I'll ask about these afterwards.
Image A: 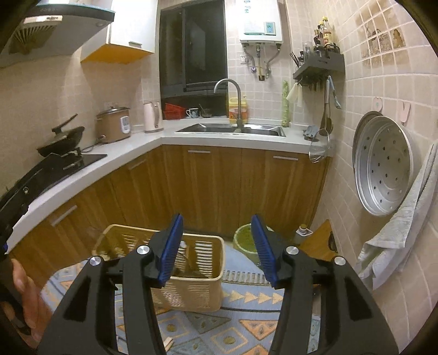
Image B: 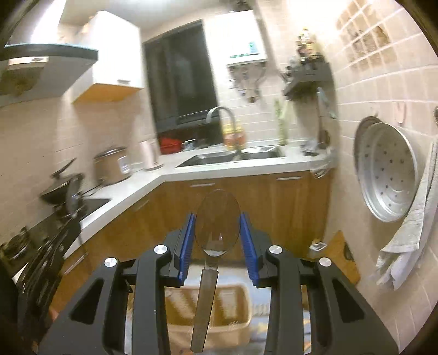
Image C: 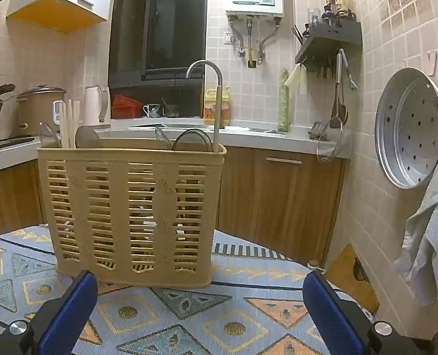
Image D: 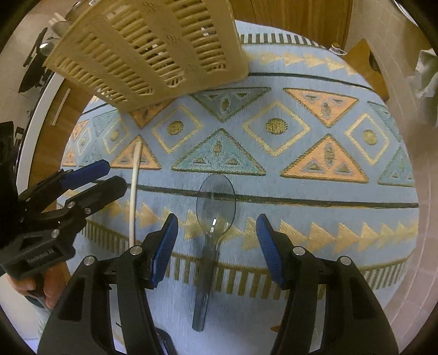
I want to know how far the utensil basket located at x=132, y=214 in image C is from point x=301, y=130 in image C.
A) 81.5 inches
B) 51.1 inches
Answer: B) 51.1 inches
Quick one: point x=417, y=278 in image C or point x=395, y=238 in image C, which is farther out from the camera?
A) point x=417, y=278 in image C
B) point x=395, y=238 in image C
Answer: B) point x=395, y=238 in image C
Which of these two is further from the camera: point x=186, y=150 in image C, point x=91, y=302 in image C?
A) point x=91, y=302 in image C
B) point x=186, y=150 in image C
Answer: B) point x=186, y=150 in image C
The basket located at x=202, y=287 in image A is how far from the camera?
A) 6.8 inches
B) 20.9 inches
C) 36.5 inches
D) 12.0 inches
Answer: A) 6.8 inches
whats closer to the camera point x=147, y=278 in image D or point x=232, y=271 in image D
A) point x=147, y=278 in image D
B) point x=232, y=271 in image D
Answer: A) point x=147, y=278 in image D
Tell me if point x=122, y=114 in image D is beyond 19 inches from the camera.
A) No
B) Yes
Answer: A) No
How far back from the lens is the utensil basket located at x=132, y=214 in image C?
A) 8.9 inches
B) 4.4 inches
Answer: A) 8.9 inches
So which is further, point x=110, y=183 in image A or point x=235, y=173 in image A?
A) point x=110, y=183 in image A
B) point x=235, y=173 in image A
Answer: B) point x=235, y=173 in image A
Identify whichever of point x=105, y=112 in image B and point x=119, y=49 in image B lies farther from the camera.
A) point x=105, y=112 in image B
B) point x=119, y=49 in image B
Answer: A) point x=105, y=112 in image B
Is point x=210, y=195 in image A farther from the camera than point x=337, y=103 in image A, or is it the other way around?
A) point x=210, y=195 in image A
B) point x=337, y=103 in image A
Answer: A) point x=210, y=195 in image A
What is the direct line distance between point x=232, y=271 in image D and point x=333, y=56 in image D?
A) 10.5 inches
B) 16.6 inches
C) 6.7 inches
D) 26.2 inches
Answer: A) 10.5 inches
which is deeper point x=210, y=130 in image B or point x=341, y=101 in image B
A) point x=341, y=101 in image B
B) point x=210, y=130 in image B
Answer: B) point x=210, y=130 in image B
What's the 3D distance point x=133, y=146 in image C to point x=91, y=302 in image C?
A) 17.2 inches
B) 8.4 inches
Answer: B) 8.4 inches
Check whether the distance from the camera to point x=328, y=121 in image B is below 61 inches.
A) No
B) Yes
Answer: B) Yes
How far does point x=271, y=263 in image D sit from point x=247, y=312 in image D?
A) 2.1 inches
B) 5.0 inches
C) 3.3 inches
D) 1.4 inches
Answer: C) 3.3 inches
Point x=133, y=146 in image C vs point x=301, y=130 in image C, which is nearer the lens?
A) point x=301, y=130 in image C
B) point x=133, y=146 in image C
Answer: B) point x=133, y=146 in image C
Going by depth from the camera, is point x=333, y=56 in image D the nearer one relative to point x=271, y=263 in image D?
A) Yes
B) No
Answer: B) No
